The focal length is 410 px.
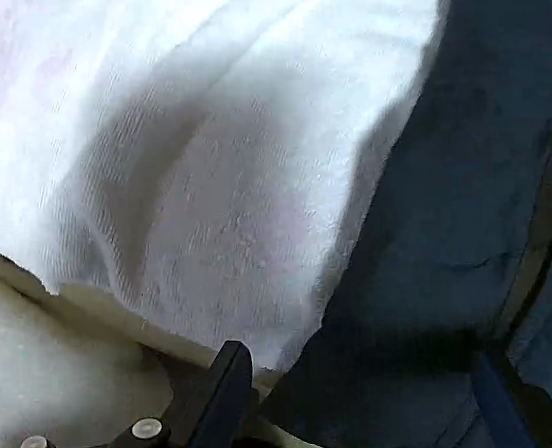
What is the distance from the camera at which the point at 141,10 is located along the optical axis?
204mm

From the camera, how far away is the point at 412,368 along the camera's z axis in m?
0.12

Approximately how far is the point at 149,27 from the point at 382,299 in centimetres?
18.1

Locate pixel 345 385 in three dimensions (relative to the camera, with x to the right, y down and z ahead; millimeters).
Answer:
(22, 54, 128)

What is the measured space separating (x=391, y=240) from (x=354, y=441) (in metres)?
0.07

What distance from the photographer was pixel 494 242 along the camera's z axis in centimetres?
12.8

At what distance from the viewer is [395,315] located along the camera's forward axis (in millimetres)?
127

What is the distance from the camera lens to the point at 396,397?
0.12 m

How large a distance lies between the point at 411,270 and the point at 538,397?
0.06 metres

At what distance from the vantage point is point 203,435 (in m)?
0.08

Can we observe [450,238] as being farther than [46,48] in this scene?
No

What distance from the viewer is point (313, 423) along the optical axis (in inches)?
5.08

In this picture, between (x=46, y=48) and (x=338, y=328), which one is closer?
(x=338, y=328)

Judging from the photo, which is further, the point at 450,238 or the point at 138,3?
the point at 138,3

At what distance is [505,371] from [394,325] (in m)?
0.05

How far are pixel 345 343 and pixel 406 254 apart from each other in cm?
3.6

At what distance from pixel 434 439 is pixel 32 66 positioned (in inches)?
10.55

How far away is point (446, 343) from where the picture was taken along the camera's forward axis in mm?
123

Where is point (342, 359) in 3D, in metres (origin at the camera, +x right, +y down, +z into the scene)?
(0.021, 0.045, 0.130)

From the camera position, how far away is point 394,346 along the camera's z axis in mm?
126

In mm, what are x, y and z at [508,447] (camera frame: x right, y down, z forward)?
(50, 50, 71)
